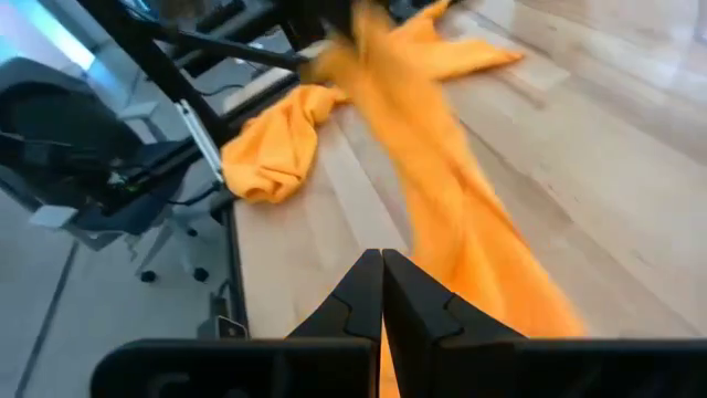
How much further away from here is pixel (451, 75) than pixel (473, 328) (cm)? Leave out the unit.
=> 44.6
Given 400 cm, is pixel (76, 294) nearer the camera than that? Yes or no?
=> yes
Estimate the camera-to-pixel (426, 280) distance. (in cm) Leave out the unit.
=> 8.3
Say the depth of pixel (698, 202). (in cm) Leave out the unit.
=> 28.5
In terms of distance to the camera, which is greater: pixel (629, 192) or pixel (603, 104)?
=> pixel (603, 104)
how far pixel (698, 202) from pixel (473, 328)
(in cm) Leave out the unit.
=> 34.2
